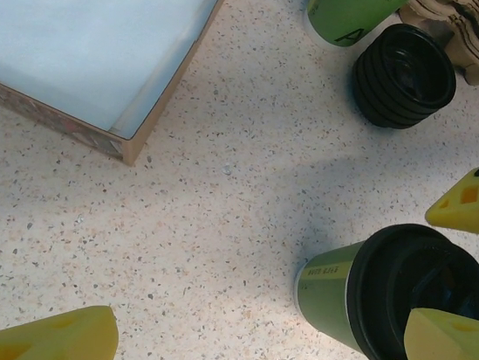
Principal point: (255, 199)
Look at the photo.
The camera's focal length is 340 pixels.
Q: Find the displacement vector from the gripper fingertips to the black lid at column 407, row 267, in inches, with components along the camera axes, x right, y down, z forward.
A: (3.2, 0.1, 3.6)
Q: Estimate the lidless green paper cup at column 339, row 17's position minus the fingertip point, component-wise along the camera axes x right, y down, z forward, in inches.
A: (2.9, -7.8, 8.3)
